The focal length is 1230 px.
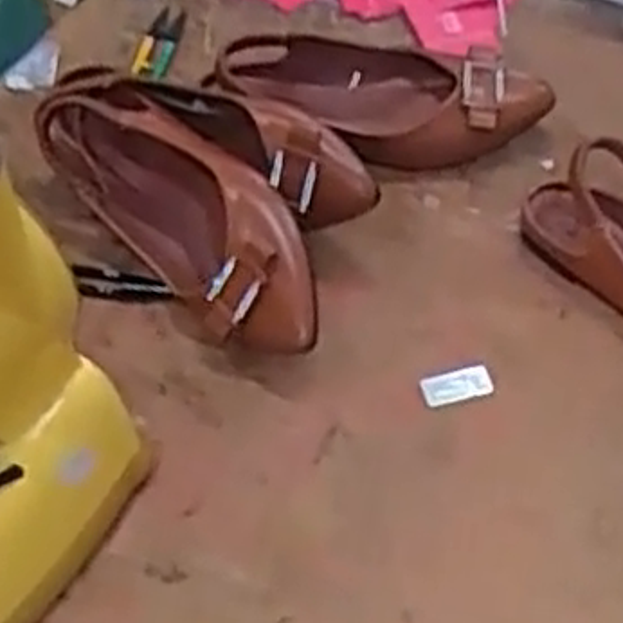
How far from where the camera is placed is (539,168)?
83.3 cm

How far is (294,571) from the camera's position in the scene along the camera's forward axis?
0.64 m

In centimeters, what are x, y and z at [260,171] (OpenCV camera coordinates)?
(-3.1, -8.5, 75.5)

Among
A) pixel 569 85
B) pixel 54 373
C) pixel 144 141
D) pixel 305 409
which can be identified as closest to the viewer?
pixel 54 373

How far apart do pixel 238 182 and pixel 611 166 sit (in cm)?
23.6

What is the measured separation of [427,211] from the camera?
82.1 cm

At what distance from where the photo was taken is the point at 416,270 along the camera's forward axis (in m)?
0.78

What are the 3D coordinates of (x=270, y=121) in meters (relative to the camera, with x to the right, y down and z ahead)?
(-0.025, -0.117, 0.764)

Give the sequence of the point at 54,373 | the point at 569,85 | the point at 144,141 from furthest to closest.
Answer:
the point at 569,85 > the point at 144,141 > the point at 54,373

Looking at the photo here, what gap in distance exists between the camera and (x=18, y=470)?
602 mm

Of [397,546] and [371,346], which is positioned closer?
[397,546]

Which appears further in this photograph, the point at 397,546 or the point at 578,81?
the point at 578,81

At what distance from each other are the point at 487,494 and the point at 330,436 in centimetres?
9.5

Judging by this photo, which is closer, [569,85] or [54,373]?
[54,373]

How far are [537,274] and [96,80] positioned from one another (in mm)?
310

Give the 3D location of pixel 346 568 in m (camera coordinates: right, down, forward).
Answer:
(0.019, 0.136, 0.646)

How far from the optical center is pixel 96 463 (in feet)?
2.06

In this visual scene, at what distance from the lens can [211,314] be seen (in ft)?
2.41

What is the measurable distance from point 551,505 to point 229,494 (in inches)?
6.92

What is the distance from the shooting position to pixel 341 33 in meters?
0.90

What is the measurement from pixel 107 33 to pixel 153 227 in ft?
0.75

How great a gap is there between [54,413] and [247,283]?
14.8 centimetres

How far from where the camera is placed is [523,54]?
910mm
